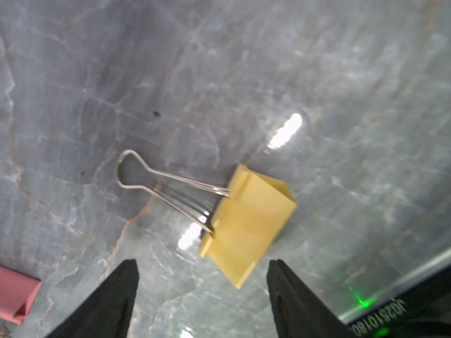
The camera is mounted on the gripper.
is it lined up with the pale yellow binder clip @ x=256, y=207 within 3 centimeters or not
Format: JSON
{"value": false}
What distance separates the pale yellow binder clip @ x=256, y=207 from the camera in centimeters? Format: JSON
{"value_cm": 8.7}
